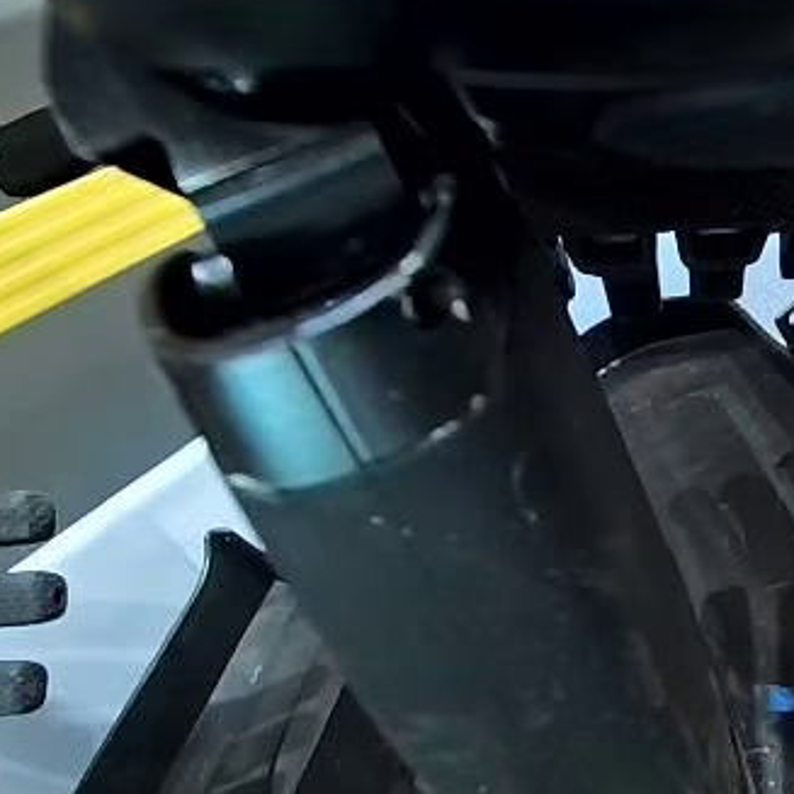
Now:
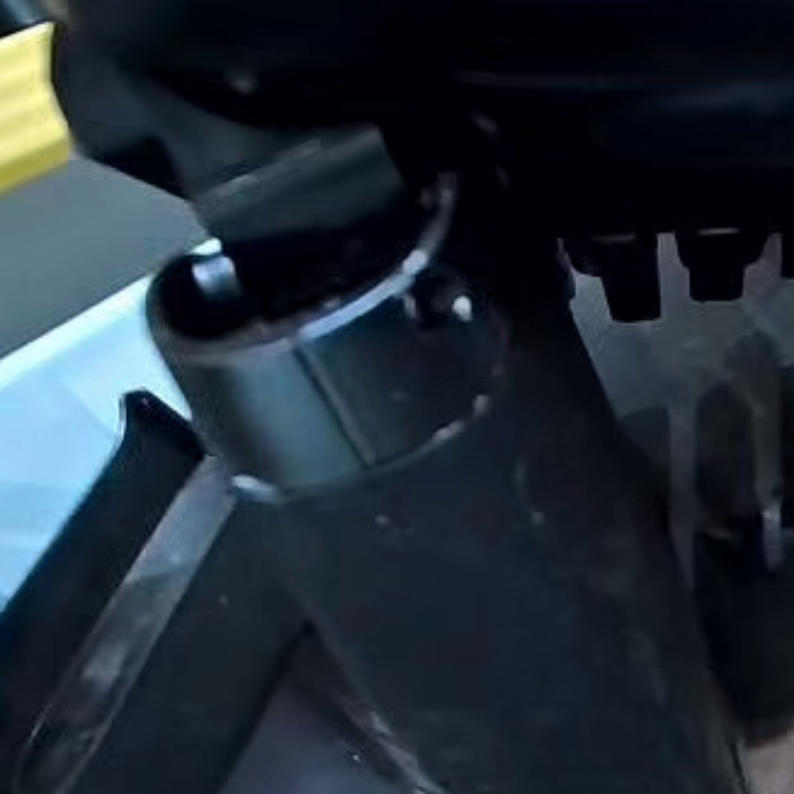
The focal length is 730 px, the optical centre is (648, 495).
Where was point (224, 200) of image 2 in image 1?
on the gripper
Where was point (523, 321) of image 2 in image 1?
on the gripper
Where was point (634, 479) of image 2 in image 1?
on the gripper
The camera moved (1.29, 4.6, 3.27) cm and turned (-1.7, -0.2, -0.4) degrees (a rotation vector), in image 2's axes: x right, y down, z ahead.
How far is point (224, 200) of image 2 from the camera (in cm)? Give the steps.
Match in image 1: it moves with the camera, so can't triangulate
Estimated depth ≈ 5.0 cm
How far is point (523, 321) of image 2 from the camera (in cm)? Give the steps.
Match in image 1: it moves with the camera, so can't triangulate
Estimated depth ≈ 5.7 cm
